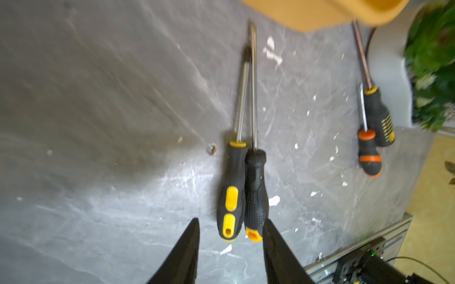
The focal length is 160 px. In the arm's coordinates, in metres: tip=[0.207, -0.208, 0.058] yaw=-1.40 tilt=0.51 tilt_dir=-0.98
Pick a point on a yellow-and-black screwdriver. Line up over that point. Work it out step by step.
Yellow-and-black screwdriver: at (229, 191)
Spot straight below the gripper: (201, 183)
Gap right in the image: about 0.020 m
Gap up in the image: about -0.003 m
Image right, in the arm's axes = (cos(yaw), sin(yaw)) = (cos(-1.40), sin(-1.40)) = (0.170, -0.985)
Image up, in the arm's axes = (-sin(yaw), cos(yaw)) = (0.985, 0.170)
Move = gap right * image right + gap up * image up = 0.020 * (0.170, -0.985) + (-0.003) * (0.985, 0.170) = (0.000, -0.020) m
New position = tip + move = (0.207, -0.208) + (0.000, -0.020) = (0.207, -0.228) m
Distance to move = sqrt(0.000^2 + (-0.020)^2) = 0.02000 m
Lined up before moving (within 0.02 m)? 0.02000 >= 0.02, so no
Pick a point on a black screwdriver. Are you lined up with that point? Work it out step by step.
Black screwdriver: at (256, 191)
Spot straight below the gripper: (201, 183)
Gap right in the image: about 0.045 m
Gap up in the image: about -0.010 m
Image right, in the arm's axes = (cos(yaw), sin(yaw)) = (cos(-1.40), sin(-1.40)) = (0.170, -0.985)
Image up, in the arm's axes = (-sin(yaw), cos(yaw)) = (0.985, 0.170)
Move = gap right * image right + gap up * image up = 0.045 * (0.170, -0.985) + (-0.010) * (0.985, 0.170) = (-0.002, -0.046) m
New position = tip + move = (0.207, -0.208) + (-0.002, -0.046) = (0.205, -0.254) m
Distance to move = sqrt((-0.002)^2 + (-0.046)^2) = 0.046 m
Lined up (within 0.02 m)? 0.046 >= 0.02, so no
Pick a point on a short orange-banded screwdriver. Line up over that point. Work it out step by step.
Short orange-banded screwdriver: at (369, 154)
Spot straight below the gripper: (201, 183)
Gap right in the image: about 0.264 m
Gap up in the image: about -0.017 m (measured in the arm's xy plane; from this camera angle, the point appears above the landing spot)
Image right, in the arm's axes = (cos(yaw), sin(yaw)) = (cos(-1.40), sin(-1.40)) = (0.170, -0.985)
Image up, in the arm's axes = (-sin(yaw), cos(yaw)) = (0.985, 0.170)
Move = gap right * image right + gap up * image up = 0.264 * (0.170, -0.985) + (-0.017) * (0.985, 0.170) = (0.028, -0.263) m
New position = tip + move = (0.207, -0.208) + (0.028, -0.263) = (0.235, -0.471) m
Distance to move = sqrt(0.028^2 + (-0.263)^2) = 0.264 m
Lined up before moving (within 0.02 m)? 0.264 >= 0.02, so no
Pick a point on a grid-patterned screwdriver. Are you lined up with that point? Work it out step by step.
Grid-patterned screwdriver: at (379, 118)
Spot straight below the gripper: (201, 183)
Gap right in the image: about 0.254 m
Gap up in the image: about 0.038 m
Image right, in the arm's axes = (cos(yaw), sin(yaw)) = (cos(-1.40), sin(-1.40)) = (0.170, -0.985)
Image up, in the arm's axes = (-sin(yaw), cos(yaw)) = (0.985, 0.170)
Move = gap right * image right + gap up * image up = 0.254 * (0.170, -0.985) + 0.038 * (0.985, 0.170) = (0.081, -0.244) m
New position = tip + move = (0.207, -0.208) + (0.081, -0.244) = (0.288, -0.452) m
Distance to move = sqrt(0.081^2 + (-0.244)^2) = 0.257 m
Lined up (within 0.02 m)? 0.257 >= 0.02, so no
